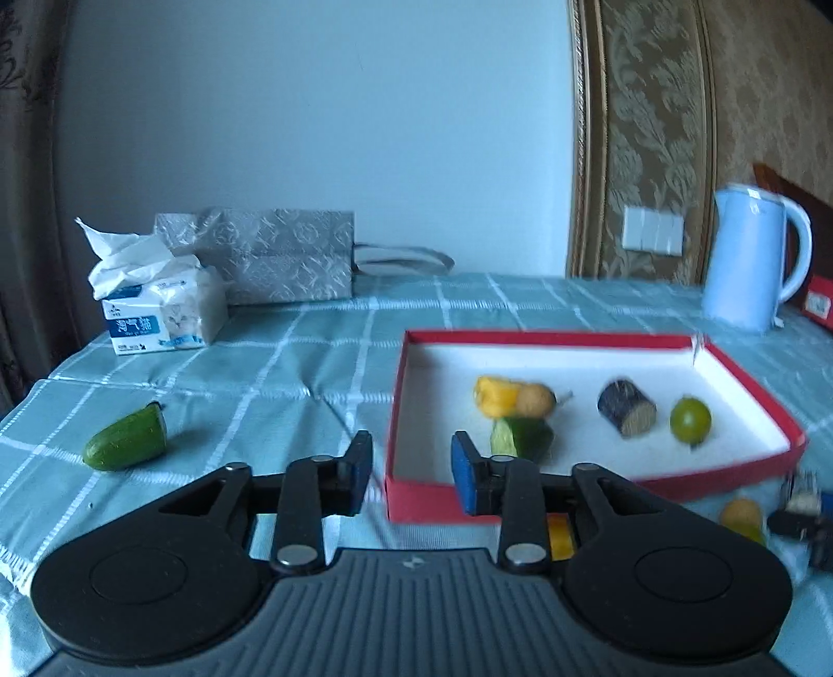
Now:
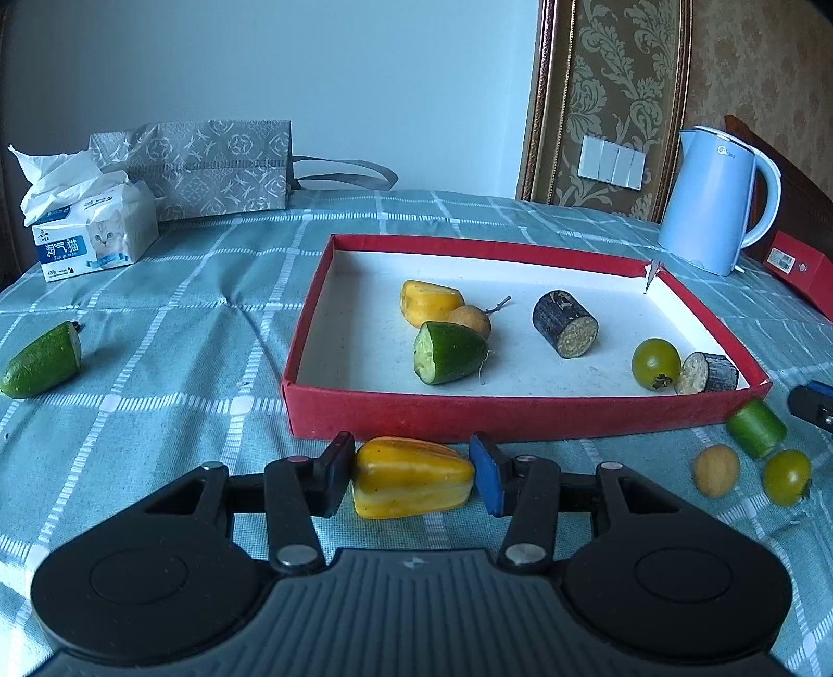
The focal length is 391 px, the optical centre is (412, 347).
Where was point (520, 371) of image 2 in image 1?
[585, 452]
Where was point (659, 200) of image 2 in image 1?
[699, 262]
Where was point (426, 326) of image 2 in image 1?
[502, 419]
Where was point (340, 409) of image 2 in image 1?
[437, 499]
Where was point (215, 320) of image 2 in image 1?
[301, 411]
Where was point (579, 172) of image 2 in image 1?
[623, 244]
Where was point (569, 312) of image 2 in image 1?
[633, 400]
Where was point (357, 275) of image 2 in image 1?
[431, 368]
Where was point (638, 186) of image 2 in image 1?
[679, 252]
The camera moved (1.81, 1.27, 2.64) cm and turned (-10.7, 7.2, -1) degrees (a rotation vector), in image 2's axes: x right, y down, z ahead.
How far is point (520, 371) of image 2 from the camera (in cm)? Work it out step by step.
Same point in image 1: (585, 452)
Lens distortion: too large to triangulate
Depth ≈ 23.1 cm
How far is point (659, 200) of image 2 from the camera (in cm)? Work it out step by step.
Same point in image 1: (699, 262)
Lens distortion: too large to triangulate
Depth ≈ 73.5 cm
